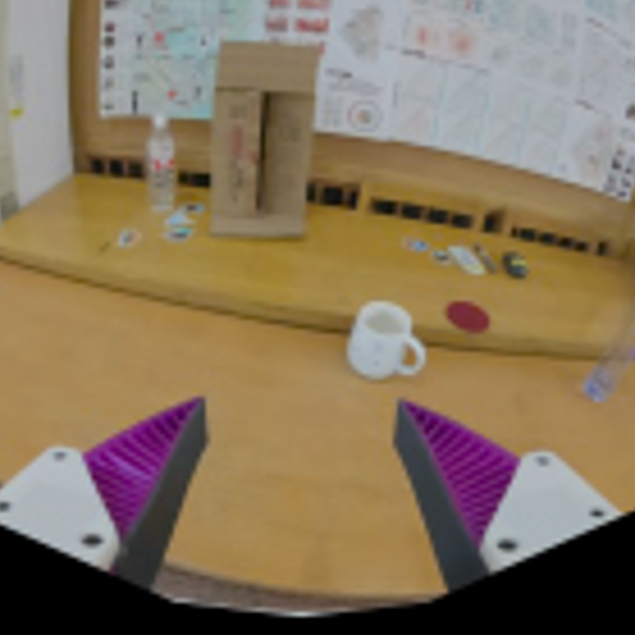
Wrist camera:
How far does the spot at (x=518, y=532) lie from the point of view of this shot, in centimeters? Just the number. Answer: 7
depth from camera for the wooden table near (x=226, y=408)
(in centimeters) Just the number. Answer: 55
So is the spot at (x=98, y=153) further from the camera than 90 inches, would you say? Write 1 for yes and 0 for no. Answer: 0
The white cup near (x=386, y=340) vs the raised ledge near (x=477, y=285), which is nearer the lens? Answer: white cup
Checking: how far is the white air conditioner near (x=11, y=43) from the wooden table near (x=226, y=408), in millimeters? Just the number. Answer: 941
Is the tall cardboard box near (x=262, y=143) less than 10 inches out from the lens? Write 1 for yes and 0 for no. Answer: 0
